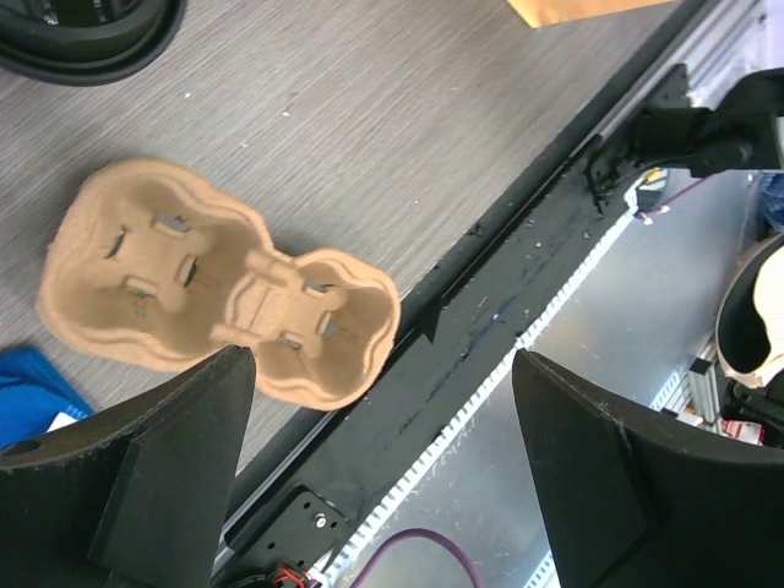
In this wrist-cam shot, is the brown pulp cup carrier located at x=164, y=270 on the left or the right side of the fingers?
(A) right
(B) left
B
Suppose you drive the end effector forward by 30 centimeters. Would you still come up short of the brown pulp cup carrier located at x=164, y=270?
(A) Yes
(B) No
B
